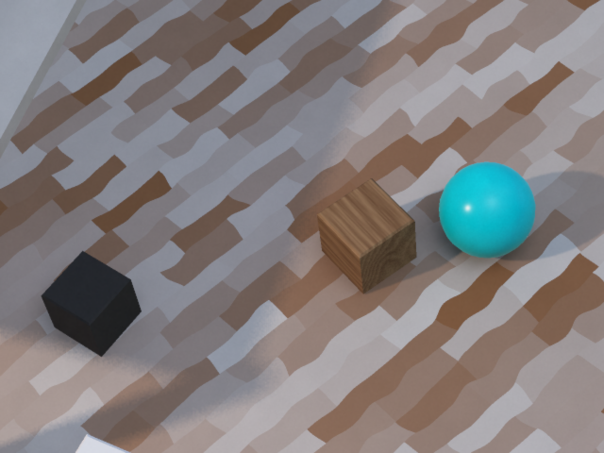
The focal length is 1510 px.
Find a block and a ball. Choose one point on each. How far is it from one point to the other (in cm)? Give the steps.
Block: pixel (367, 235), depth ≈ 71.3 cm
Ball: pixel (487, 209), depth ≈ 70.5 cm
Offset in the image plane ≈ 5.7 cm
Depth offset = 71.3 − 70.5 = 0.8 cm
Total distance = √(offset in the image plane² + depth offset²) = √(5.7² + 0.8²) = 5.8 cm
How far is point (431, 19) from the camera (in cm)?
83.3
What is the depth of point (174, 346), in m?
0.726
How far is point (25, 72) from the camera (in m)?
0.824
